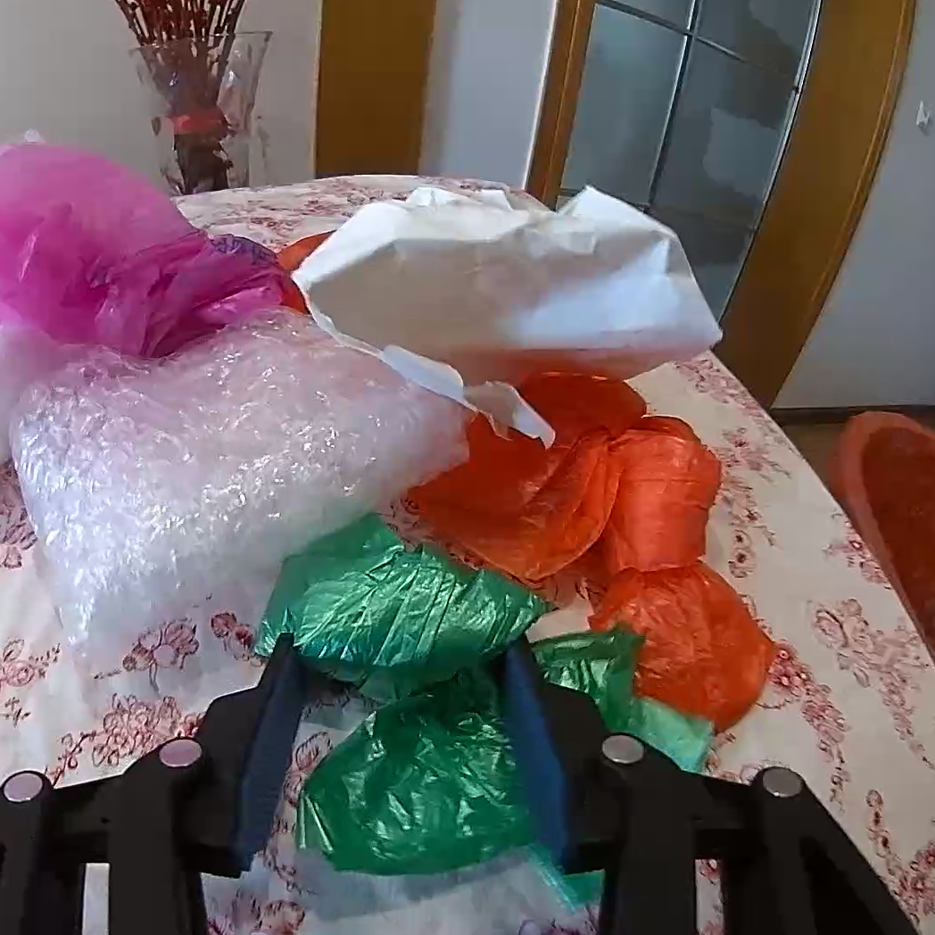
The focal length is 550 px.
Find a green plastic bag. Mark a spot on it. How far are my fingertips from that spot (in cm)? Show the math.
Where the fingertips would meet: at (403, 653), depth ~ 13.1 cm
Green plastic bag: at (384, 616), depth ~ 11.2 cm
Ahead = object depth - fingertip depth = 11.2 - 13.1 = -1.9 cm
Right of the fingertips ~ -0.4 cm
Down from the fingertips ~ -1.3 cm
Total distance = sqrt(ahead**2 + right**2 + down**2) = sqrt((-1.9)**2 + (-0.4)**2 + (-1.3)**2) = 2.3 cm
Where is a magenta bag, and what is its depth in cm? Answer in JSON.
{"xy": [56, 241], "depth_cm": 12.4}
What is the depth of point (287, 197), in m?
0.360
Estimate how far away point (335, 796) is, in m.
0.100
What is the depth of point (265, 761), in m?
0.082
